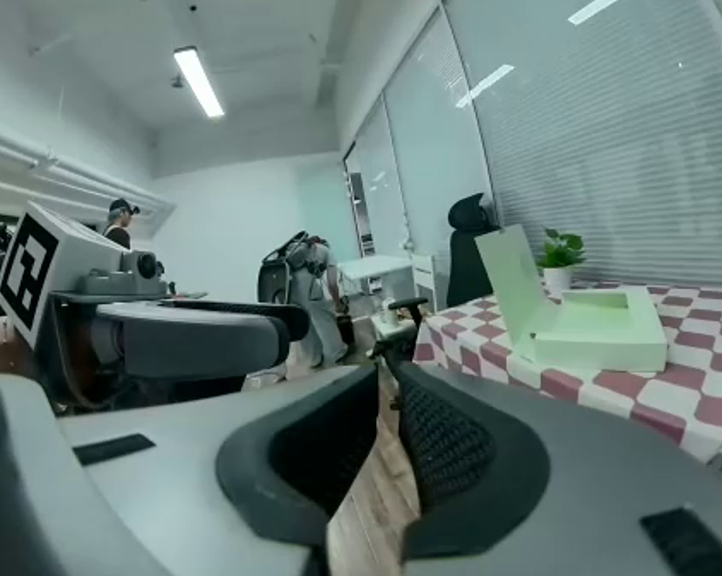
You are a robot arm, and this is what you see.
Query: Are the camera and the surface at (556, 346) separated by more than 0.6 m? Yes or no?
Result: no
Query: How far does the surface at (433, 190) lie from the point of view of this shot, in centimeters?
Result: I'd estimate 168.4 cm.
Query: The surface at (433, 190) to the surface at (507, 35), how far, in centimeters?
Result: Around 108.4 cm.
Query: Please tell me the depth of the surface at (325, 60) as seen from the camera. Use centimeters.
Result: 257.6 cm.
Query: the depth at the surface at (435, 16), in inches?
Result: I'd say 39.6 in.
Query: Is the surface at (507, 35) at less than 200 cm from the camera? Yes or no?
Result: yes
